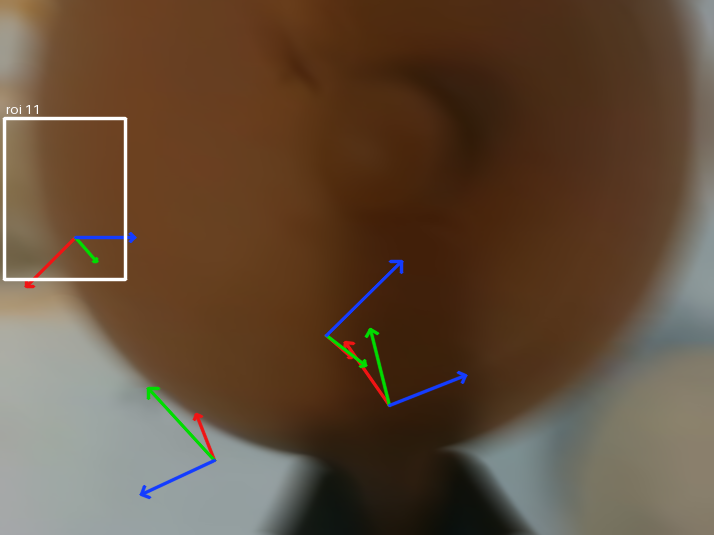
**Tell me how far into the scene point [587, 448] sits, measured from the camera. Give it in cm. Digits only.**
34.3

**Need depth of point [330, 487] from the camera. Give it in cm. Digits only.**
10.6

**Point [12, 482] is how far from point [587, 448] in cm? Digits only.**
20.9

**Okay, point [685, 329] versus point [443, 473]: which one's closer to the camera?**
point [443, 473]

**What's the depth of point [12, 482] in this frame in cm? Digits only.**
29.4

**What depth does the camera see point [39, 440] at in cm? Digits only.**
29.6

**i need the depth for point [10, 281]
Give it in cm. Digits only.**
27.4

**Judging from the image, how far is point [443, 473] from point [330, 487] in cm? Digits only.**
1.4

